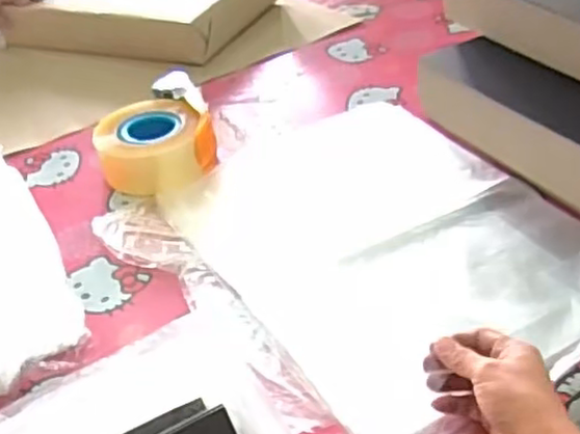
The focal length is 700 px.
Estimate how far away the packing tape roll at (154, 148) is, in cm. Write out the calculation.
Edges: (93, 148), (217, 148)
True span ≈ 14.1 cm
Span in pixels = 217 − 93 = 124 px
Distance = focal length × true span ÷ span in pixels = 700 × 14.1 ÷ 124 = 79.6 cm
